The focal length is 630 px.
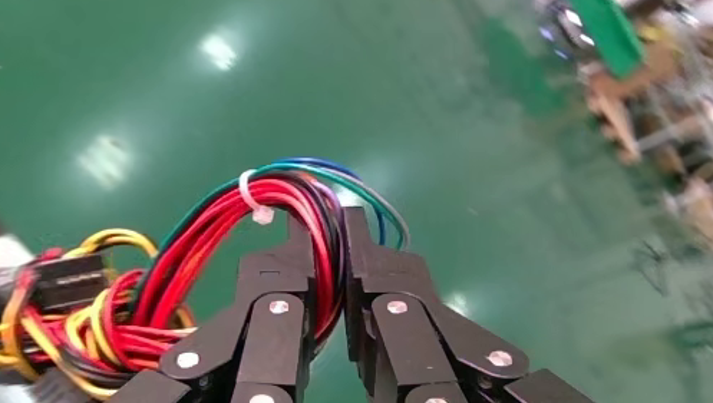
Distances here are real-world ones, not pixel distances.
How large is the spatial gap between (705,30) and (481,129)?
313.8cm

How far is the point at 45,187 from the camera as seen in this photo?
1.35 metres

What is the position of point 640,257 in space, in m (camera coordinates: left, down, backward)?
(-1.908, 0.384, -4.461)

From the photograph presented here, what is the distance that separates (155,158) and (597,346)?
259.9 cm

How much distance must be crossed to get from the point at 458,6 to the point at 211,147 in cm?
233.7

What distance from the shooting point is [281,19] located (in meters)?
2.31

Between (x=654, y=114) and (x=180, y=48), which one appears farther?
(x=654, y=114)

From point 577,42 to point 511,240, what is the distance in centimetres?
257.9

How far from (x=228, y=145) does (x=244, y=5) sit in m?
0.61

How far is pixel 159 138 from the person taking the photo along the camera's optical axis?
166.2 cm

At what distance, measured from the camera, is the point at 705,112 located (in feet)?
17.54

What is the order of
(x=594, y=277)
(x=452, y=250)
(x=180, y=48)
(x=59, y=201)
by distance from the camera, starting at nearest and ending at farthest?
(x=59, y=201) → (x=180, y=48) → (x=452, y=250) → (x=594, y=277)

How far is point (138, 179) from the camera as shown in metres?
1.56

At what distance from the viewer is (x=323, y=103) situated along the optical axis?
231.1 centimetres

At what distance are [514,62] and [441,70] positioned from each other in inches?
40.12

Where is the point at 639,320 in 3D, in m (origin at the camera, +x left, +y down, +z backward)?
(-1.684, 0.720, -3.943)

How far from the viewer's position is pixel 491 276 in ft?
9.07

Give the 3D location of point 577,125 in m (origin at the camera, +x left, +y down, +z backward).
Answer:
(-1.505, -0.521, -4.518)

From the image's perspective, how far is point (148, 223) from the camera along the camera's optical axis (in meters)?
1.53

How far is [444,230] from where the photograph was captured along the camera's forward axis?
2.62m

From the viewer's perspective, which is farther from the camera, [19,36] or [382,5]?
[382,5]

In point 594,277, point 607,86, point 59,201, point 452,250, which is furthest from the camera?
point 607,86
